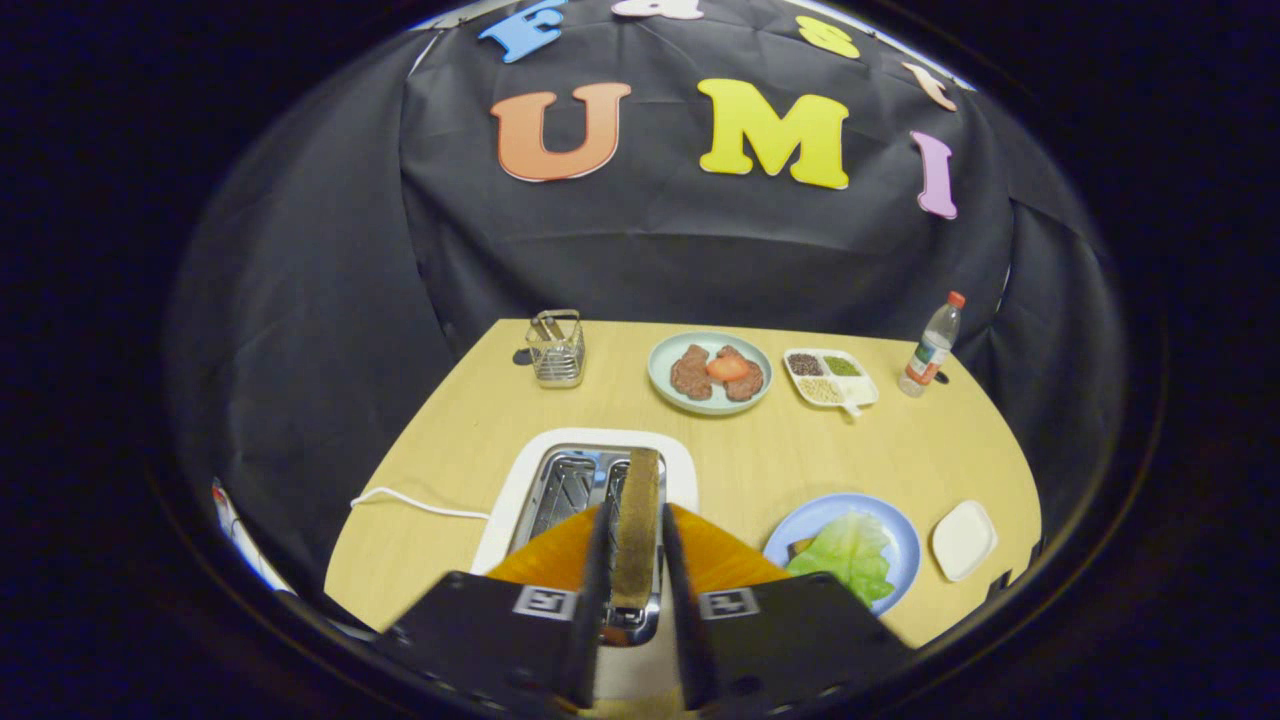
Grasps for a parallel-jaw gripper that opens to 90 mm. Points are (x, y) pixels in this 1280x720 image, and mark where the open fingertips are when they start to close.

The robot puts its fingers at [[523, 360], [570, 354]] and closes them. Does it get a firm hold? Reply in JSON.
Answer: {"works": false, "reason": "slips"}

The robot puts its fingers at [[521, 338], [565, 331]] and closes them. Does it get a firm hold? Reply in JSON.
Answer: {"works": true}

